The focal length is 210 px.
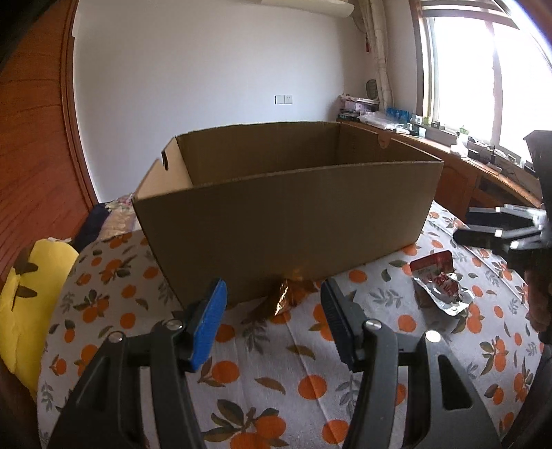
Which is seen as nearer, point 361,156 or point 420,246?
point 420,246

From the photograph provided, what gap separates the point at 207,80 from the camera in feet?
4.654

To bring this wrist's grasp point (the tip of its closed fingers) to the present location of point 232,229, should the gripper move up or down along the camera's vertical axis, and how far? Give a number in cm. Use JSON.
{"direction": "up", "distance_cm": 3.4}

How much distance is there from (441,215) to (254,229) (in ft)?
1.250

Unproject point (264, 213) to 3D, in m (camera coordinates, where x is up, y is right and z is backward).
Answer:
(0.011, -0.007, -0.147)

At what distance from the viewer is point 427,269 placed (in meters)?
0.196

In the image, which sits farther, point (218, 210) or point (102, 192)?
point (102, 192)

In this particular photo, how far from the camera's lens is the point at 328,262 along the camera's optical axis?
8.20 inches

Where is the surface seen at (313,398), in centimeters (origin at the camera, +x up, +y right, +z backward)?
(-12.6, 2.9, -11.9)

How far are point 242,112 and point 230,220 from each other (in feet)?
6.166

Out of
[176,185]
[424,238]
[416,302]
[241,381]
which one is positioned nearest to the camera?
[241,381]

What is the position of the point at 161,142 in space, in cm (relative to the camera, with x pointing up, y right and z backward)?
(76.8, -100.1, -157.9)

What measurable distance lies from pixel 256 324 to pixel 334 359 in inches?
3.00

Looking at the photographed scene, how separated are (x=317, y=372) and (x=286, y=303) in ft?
0.229

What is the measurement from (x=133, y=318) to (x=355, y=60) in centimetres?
261.4

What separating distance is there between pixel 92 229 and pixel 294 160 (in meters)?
0.855

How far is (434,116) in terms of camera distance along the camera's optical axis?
130.5 cm

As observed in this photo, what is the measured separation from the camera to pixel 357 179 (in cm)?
15.6

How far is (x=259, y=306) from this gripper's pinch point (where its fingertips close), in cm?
7.6

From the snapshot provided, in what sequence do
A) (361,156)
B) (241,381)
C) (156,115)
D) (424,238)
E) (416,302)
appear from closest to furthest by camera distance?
(241,381), (416,302), (424,238), (361,156), (156,115)

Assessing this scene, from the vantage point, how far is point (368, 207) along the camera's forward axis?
0.592ft

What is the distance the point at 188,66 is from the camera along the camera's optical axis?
4.214ft

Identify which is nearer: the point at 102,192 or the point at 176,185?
the point at 176,185

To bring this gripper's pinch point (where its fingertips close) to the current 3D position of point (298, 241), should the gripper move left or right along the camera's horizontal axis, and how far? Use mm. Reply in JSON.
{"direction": "right", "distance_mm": 20}

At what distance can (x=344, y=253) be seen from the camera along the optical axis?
0.209 metres

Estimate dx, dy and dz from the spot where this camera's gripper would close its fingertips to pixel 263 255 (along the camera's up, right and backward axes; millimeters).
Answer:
(14, -8, -41)

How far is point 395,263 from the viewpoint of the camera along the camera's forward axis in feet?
0.759
